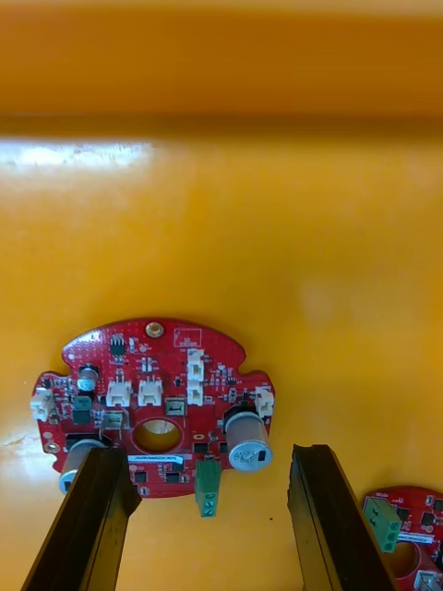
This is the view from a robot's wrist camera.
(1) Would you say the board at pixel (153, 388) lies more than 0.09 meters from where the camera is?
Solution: Yes
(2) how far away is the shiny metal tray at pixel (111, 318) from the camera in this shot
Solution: Not in view
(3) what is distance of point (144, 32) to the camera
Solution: 0.118 meters
